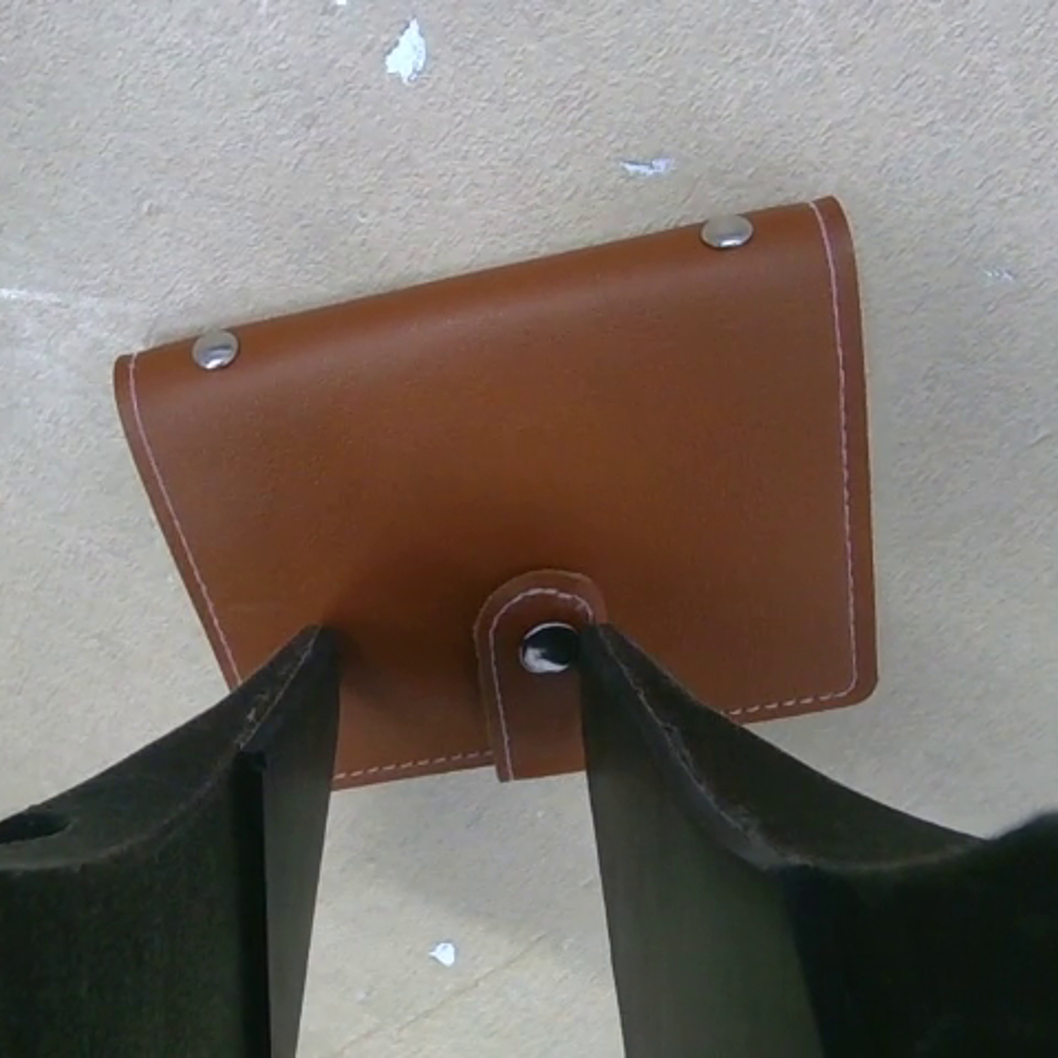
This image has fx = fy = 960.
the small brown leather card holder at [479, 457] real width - 104 millimetres.
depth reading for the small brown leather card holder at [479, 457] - 140 millimetres.
